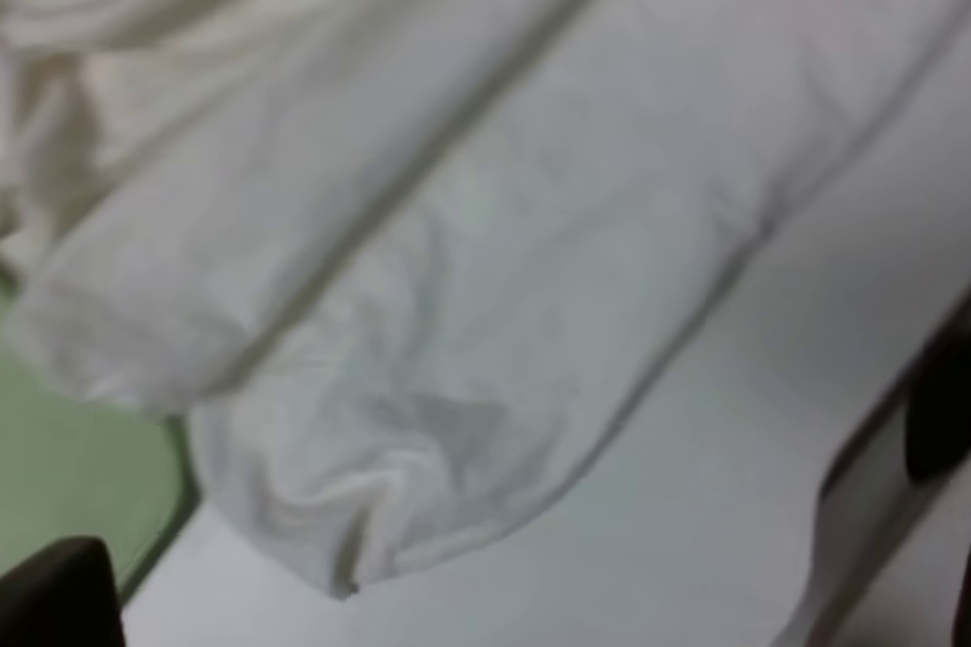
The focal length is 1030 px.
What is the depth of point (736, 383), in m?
0.399
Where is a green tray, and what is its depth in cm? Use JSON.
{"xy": [41, 467], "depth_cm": 41.6}
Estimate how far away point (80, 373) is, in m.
0.416
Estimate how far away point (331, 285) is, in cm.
41.5
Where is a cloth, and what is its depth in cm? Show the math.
Location: (406, 276)
Edges: (351, 3), (706, 303)
Span in pixels = √((706 - 351)² + (303 - 3)²) = 465 px
Actual span ≈ 18.7 cm
Depth = focal length × actual span / span in pixels = 1030 × 18.7 / 465 = 41.4 cm
